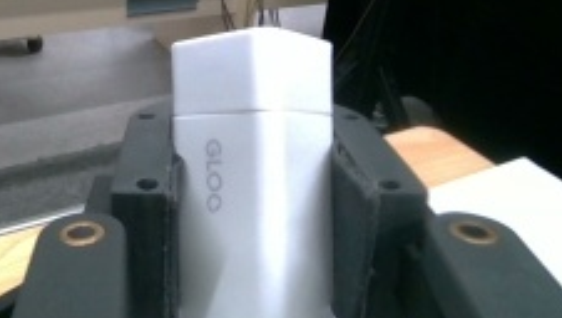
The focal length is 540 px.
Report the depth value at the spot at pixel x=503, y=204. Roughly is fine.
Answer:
19 inches
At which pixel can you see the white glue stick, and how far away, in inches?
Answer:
x=257, y=229, 3 inches
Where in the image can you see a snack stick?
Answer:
No snack stick in view, so I can't say.
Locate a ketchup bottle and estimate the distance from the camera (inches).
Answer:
The camera can't see the ketchup bottle from here.
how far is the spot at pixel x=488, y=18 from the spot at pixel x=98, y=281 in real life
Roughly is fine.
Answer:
58 inches
